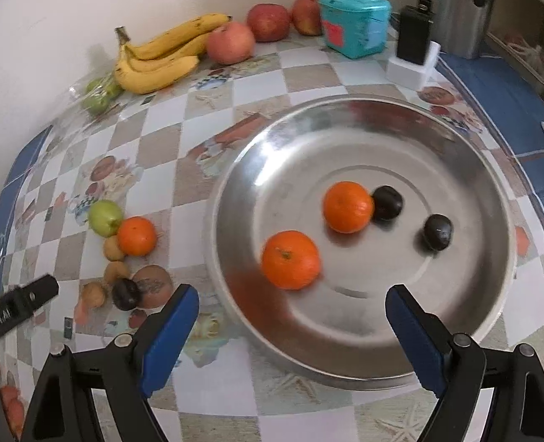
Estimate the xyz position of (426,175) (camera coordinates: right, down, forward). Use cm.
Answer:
(13.4, -3.9, 19.3)

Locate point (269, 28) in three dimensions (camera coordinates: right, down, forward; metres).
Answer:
(-0.009, -0.300, 0.320)

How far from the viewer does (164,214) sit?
0.772ft

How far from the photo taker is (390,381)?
4.39 inches

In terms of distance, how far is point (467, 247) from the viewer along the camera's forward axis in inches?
6.24

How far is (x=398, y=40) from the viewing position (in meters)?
0.211

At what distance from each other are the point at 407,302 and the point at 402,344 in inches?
0.71

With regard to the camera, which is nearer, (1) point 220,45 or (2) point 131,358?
(2) point 131,358

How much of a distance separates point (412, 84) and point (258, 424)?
1.205 feet

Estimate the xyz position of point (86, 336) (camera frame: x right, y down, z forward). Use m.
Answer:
(-0.193, 0.117, 0.194)

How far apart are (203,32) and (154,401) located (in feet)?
1.607

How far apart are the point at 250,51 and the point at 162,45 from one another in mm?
163

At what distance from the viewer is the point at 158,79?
327mm

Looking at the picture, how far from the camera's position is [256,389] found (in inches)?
6.01

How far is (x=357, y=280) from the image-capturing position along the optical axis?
173 millimetres

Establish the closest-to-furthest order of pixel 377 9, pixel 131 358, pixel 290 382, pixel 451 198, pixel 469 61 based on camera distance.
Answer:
pixel 131 358 < pixel 290 382 < pixel 451 198 < pixel 377 9 < pixel 469 61

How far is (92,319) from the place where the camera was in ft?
0.661

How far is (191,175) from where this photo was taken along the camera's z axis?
24.8 centimetres

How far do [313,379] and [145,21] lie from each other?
23.03 inches

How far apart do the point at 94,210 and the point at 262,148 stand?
0.180 meters

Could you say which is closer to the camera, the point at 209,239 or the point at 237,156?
the point at 209,239

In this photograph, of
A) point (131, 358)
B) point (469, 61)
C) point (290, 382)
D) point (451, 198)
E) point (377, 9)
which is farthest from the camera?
point (469, 61)

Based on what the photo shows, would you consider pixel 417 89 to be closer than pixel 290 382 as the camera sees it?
No
